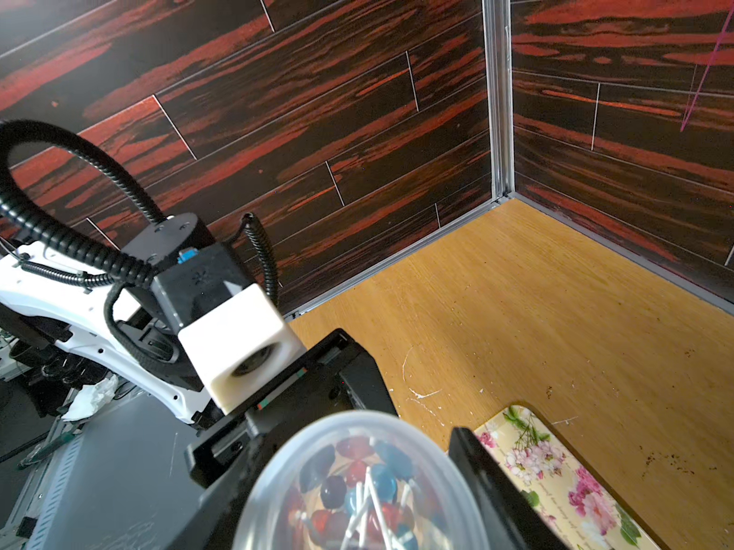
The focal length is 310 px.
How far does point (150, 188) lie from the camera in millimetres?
567

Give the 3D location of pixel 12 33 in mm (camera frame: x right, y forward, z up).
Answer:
(-501, 410, 317)

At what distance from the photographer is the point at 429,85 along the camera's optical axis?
655mm

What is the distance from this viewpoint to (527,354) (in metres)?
0.511

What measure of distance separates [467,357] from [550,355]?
0.124 metres

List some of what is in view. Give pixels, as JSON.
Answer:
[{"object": "candies", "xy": [357, 486]}]

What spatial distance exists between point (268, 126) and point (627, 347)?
69.3 cm

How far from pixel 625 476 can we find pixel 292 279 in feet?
2.212

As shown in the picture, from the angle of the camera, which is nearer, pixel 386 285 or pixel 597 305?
pixel 597 305

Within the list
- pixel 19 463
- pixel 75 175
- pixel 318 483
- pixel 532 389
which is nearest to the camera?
pixel 318 483

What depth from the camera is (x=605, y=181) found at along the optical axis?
57.4 cm

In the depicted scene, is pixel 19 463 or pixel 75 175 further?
pixel 19 463

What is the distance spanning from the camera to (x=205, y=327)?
10.2cm

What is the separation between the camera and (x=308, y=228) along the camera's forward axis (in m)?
0.727

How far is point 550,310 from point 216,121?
0.676 metres

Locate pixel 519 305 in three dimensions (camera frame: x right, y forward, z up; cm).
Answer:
(27.9, 57.8, -5.1)

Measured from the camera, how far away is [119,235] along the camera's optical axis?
0.589m

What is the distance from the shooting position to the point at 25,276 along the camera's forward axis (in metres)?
0.298
